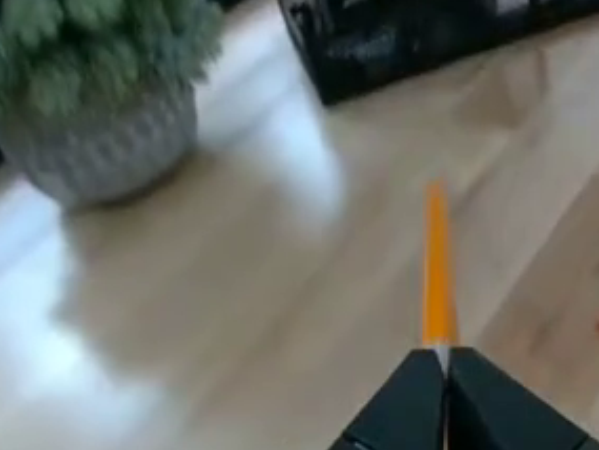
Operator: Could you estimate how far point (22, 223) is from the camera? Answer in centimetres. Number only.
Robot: 37.0
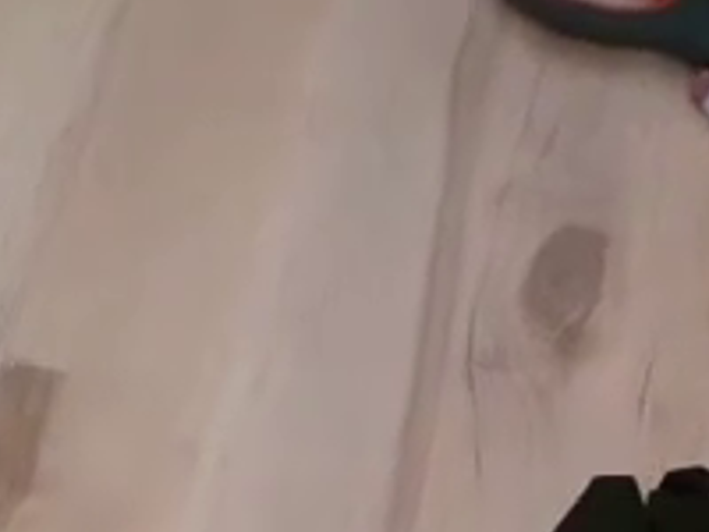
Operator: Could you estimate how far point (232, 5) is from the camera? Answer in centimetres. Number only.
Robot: 28.2
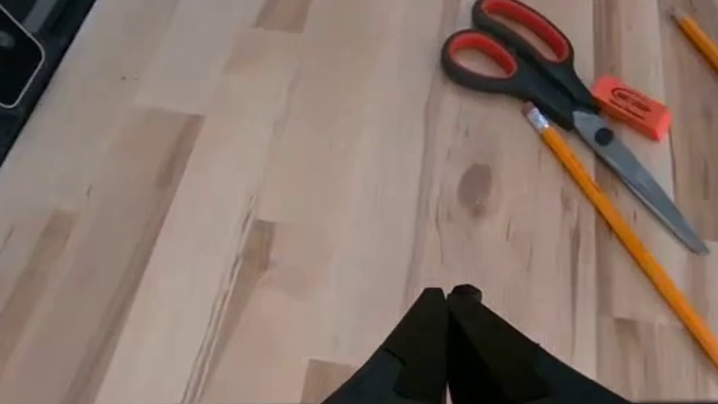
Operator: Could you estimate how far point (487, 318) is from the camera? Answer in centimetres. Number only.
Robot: 8.4
